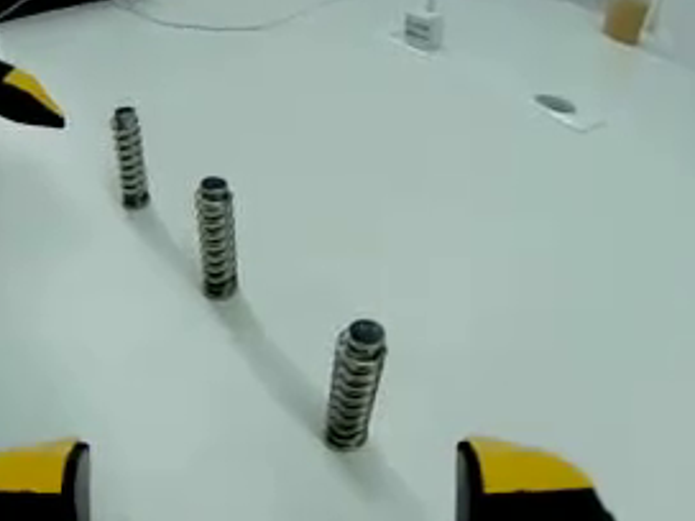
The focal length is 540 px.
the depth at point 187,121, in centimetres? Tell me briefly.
Somewhere near 37.5 cm.

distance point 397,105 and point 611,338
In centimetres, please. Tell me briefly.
Just about 26.2 cm.

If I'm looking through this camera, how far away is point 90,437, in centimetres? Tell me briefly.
17.6 cm from the camera.

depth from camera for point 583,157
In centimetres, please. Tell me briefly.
About 39.2 cm.

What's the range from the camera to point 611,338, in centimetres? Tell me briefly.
That's 24.4 cm.

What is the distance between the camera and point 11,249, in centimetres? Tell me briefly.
Roughly 24.7 cm from the viewpoint.

